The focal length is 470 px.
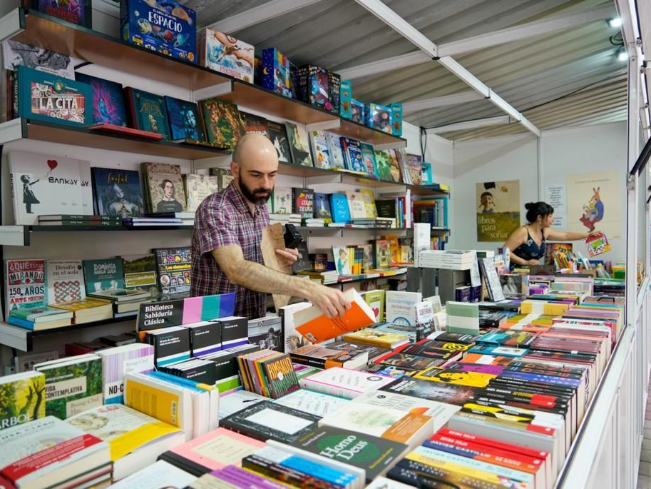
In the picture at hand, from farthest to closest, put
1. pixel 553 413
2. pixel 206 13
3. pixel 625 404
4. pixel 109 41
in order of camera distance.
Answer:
pixel 206 13 > pixel 109 41 > pixel 625 404 > pixel 553 413

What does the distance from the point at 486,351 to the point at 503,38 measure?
2602 mm

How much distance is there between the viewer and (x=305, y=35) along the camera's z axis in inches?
142

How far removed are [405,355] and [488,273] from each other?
1636 mm

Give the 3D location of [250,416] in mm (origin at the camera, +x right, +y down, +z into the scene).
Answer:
(-193, 443, 1207)

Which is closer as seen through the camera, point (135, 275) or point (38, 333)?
point (38, 333)

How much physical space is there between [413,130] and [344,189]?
180 cm

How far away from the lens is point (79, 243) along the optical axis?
8.82 feet

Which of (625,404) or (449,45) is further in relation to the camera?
(449,45)

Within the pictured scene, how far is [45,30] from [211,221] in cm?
125

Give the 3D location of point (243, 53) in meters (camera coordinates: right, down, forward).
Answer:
(-0.58, -1.34, 3.29)

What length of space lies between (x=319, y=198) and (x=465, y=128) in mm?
2829

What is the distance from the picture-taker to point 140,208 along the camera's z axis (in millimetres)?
2863

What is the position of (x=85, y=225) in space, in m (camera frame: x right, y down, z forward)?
(-1.21, -0.10, 2.35)

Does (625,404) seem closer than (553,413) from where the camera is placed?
No

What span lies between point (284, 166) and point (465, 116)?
3.39 m

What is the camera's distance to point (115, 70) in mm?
2858

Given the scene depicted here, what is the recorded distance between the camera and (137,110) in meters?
2.83

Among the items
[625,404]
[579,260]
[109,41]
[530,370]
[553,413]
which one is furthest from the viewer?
[579,260]

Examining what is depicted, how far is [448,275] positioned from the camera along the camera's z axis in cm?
308

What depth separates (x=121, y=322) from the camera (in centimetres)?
275

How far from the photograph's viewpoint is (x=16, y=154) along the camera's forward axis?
2385 millimetres

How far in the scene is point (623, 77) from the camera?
553cm
